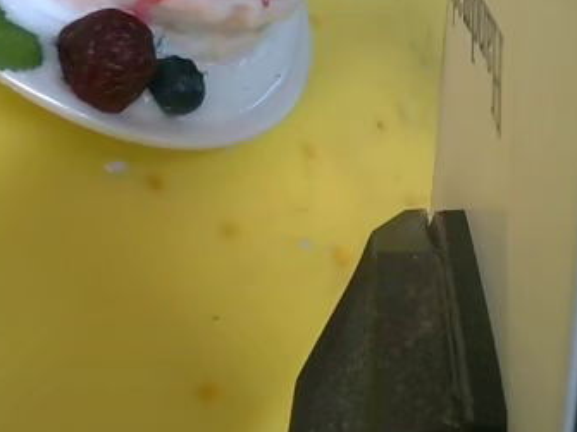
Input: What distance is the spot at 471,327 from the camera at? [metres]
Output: Roughly 0.063m.
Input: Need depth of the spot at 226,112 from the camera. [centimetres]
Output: Roughly 16.1cm.
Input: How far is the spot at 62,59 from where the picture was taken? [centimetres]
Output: Depth: 13.4cm.
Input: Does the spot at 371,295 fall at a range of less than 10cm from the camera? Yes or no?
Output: yes
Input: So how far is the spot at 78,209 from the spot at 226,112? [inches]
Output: Around 1.6in, point to point.
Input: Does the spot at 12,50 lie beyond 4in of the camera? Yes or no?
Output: yes
